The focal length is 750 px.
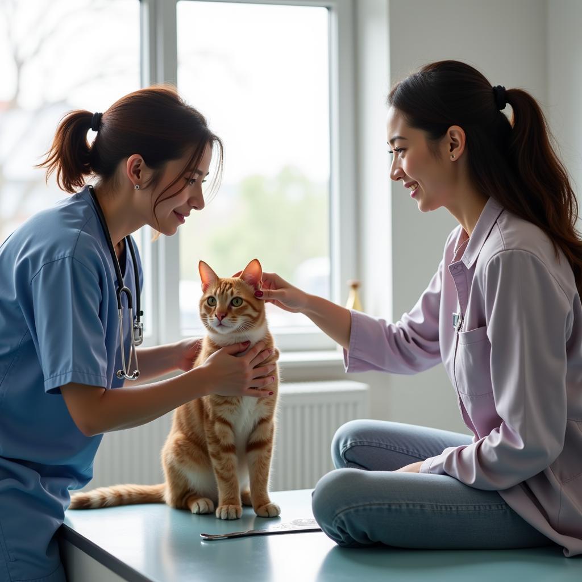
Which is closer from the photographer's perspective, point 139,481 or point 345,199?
point 139,481

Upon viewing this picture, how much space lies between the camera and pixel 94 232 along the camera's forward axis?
157cm

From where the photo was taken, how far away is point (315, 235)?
11.6ft

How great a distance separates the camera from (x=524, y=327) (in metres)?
1.43

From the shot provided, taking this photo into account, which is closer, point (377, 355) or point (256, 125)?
point (377, 355)

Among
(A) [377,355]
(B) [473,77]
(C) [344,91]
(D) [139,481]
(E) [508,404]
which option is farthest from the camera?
(C) [344,91]

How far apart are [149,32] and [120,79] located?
24cm

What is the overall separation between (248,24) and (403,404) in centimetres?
185

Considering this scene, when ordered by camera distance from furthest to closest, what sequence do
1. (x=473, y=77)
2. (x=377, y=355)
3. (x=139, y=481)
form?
(x=139, y=481) → (x=377, y=355) → (x=473, y=77)

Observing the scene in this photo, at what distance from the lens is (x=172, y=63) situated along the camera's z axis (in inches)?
125

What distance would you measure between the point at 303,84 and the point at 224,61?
15.2 inches

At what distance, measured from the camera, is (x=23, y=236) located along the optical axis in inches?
60.1

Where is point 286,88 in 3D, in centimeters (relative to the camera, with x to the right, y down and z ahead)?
(-2, -94, 347)

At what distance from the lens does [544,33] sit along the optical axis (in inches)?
133

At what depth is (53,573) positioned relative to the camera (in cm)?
161

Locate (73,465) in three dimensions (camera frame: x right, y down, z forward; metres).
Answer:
(-0.48, 0.38, 1.63)

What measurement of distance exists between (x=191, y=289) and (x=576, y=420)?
2111 millimetres

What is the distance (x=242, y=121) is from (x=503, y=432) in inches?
91.4

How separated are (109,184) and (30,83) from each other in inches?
66.0

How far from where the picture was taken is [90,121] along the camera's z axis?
1.71 m

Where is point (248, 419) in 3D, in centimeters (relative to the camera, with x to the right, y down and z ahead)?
(-10, 30, 176)

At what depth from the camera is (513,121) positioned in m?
1.67

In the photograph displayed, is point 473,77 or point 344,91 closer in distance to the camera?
point 473,77
